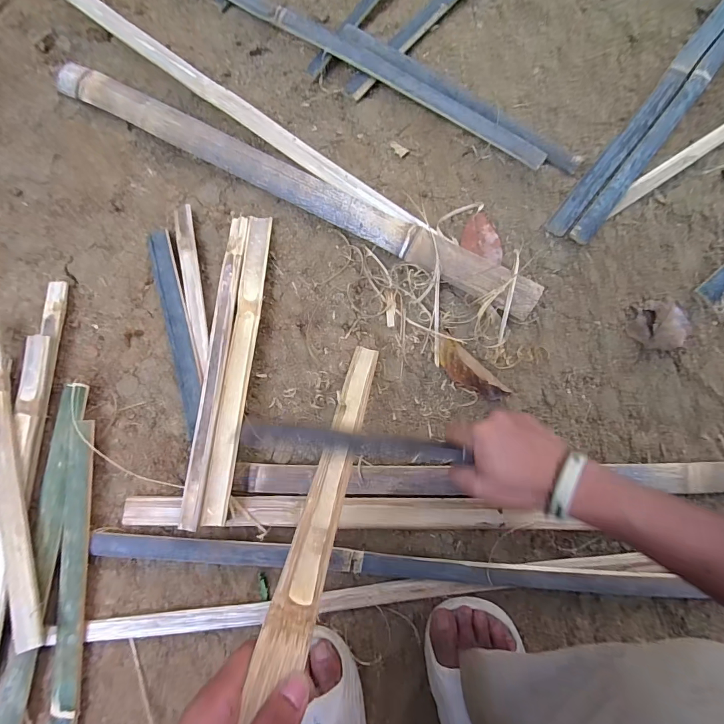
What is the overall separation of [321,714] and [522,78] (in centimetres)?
86.8

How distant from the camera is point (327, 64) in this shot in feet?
1.828

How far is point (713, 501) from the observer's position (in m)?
0.449

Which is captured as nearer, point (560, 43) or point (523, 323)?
point (523, 323)

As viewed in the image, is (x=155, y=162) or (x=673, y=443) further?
(x=155, y=162)

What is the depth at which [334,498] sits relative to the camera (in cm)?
31.1

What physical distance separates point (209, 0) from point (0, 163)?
41.2 centimetres

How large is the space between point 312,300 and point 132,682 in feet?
1.710

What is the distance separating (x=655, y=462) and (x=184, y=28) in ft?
3.053

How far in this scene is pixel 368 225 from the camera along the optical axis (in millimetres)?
497

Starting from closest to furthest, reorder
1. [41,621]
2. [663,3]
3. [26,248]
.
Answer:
[41,621] → [26,248] → [663,3]

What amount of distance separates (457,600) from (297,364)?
0.348m

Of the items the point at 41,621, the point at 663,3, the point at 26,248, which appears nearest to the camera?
the point at 41,621

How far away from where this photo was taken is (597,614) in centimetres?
44.0

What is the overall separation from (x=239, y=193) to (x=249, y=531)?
463mm

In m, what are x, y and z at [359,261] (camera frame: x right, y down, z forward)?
(-0.004, -0.138, 0.511)

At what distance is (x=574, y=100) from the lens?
0.553 meters

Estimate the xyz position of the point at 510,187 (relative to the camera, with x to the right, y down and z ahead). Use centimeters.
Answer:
(21.1, -24.8, 52.8)

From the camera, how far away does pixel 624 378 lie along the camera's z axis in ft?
1.572

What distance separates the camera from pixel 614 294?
0.503 meters

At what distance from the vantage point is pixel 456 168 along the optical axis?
21.03 inches

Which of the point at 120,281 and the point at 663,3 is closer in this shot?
the point at 120,281

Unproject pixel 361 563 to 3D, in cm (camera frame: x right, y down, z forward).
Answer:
(-0.1, 23.6, 43.5)
